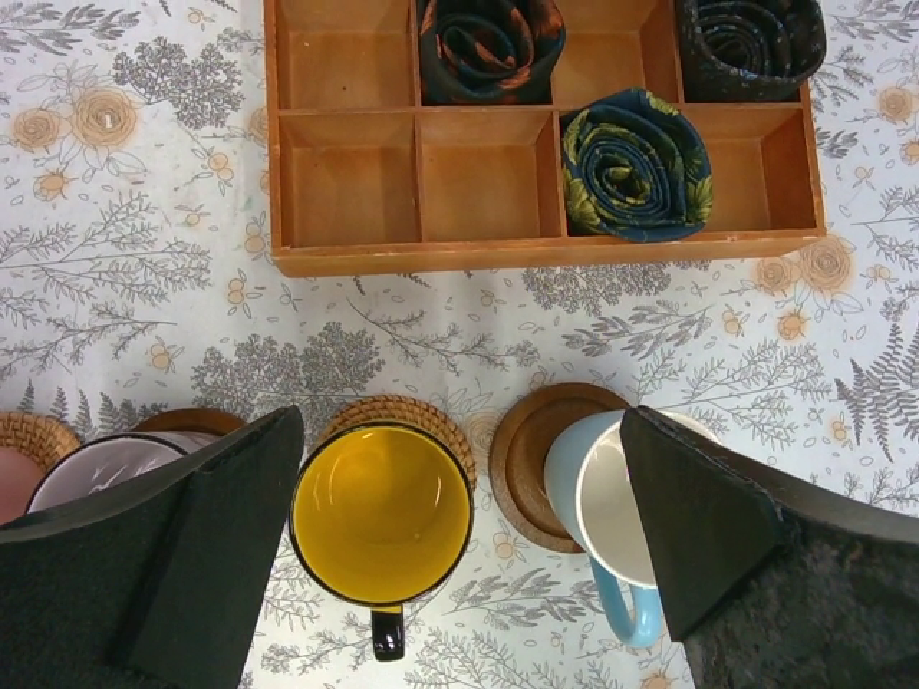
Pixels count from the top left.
The horizontal offset in the image from the tool tip to the blue-handled cup near (613, 520) is nine centimetres right.
Depth-wise, along the approach, the mauve cup near (106, 462) lies in front of the fingers by five centimetres.
The gripper's remaining advance to be level with the yellow cup near (381, 510) is seven centimetres.
The forward offset of the brown coaster near (537, 419) from the gripper's fingertips along the gripper's axis is twelve centimetres.
To be level with the blue-handled cup near (613, 520), the gripper must still advance six centimetres.
